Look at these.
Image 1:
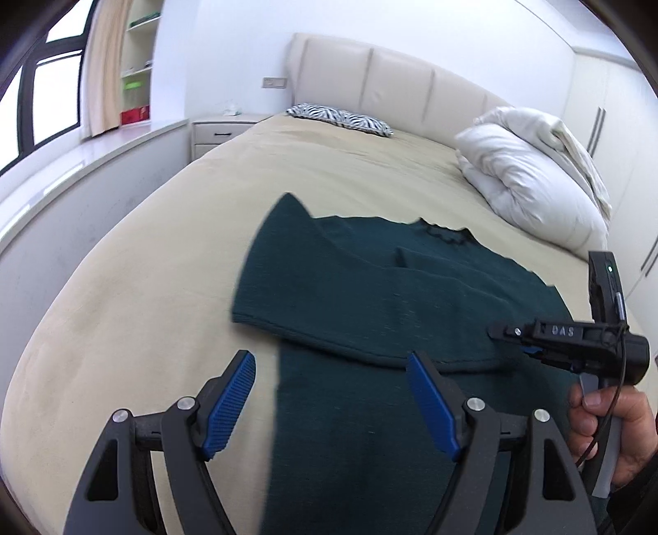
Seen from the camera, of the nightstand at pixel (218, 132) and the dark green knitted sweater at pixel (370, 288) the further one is the nightstand.
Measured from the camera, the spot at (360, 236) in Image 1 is eleven inches away.
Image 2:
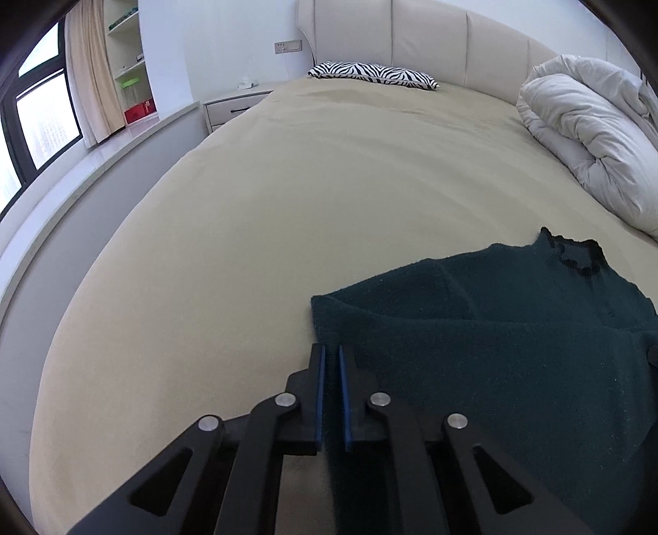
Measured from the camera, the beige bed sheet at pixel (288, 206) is seven inches away.
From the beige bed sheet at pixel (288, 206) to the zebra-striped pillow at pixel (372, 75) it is thirty-nine inches.
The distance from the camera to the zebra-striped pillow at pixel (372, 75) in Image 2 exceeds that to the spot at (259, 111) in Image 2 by twelve inches.
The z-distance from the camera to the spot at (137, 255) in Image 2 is six inches.
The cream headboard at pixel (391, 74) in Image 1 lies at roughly forty-two inches from the camera.
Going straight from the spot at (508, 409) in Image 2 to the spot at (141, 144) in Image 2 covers forty-nine inches.
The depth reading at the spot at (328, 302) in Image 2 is five inches.
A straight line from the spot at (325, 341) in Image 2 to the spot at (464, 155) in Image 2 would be twelve inches long.
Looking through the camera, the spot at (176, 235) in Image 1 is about nine inches away.
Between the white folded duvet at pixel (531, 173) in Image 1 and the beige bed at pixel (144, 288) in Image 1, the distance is thirty inches.
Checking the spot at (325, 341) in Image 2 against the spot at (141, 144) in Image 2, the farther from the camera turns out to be the spot at (141, 144) in Image 2.
